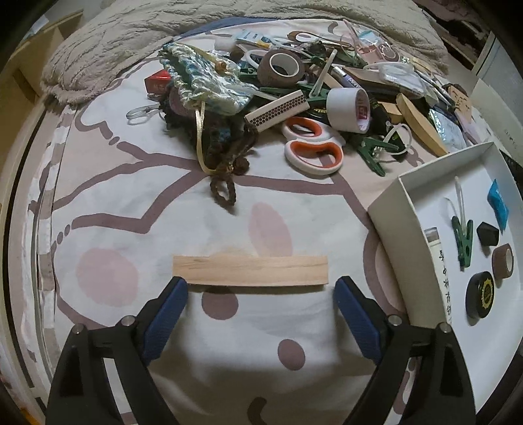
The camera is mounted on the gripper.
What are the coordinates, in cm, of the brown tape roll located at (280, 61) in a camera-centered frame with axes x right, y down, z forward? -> (2.0, -15.6, 14.5)
